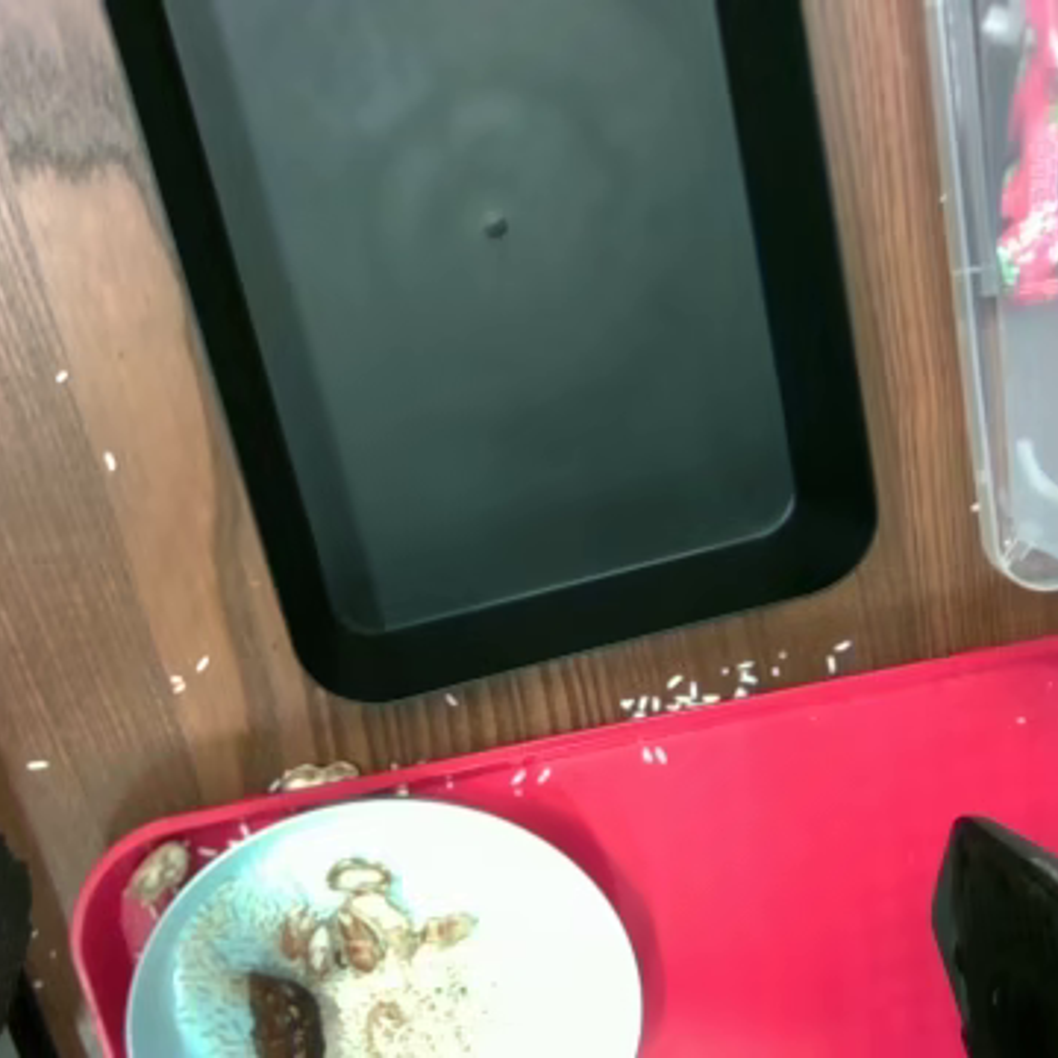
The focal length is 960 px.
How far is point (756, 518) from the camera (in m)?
0.34
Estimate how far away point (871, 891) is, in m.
0.37
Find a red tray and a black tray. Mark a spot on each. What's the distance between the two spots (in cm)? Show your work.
Red tray: at (750, 812), depth ≈ 36.1 cm
Black tray: at (495, 192), depth ≈ 30.8 cm
Gap in the image plane ≈ 23.7 cm
Depth gap = 36.1 − 30.8 = 5.3 cm
Distance = √(gap in the image plane² + depth gap²) = √(23.7² + 5.3²) = 24.3 cm
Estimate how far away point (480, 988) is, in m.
0.35
